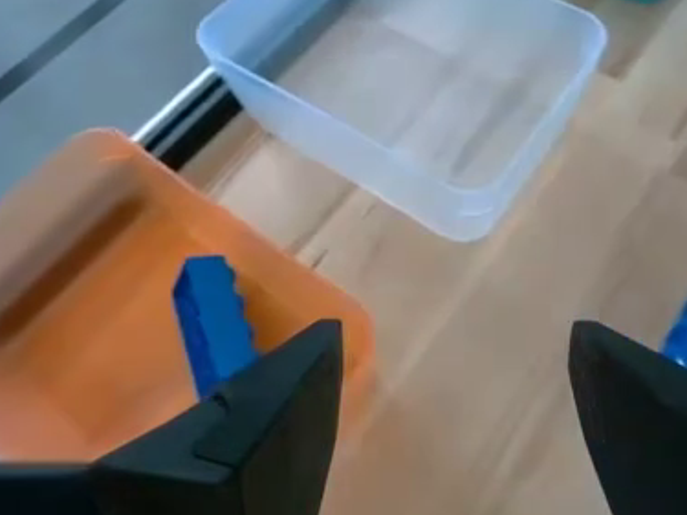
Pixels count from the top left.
Query: For this image, determine the depth of the translucent orange bin at (63,295). Use millimetres. Reply in plain English.
Result: About 338 millimeters from the camera.
Query: What distance separates the spot at pixel (299,116) from the camera in millimetres? Reply in plain English.
Result: Depth: 306 millimeters.
Query: Tell me the distance between the spot at pixel (653,273) and the spot at pixel (158,336). Use millimetres. Reply in plain English.
Result: Just about 258 millimeters.
Query: How far does the spot at pixel (475,482) lie from the point of view of this shot in millimetres? Reply in plain English.
Result: About 268 millimeters.
Query: depth from camera for the spot at pixel (552,52)
Use millimetres. Reply in plain English.
Result: The spot at pixel (552,52) sits about 322 millimeters away.
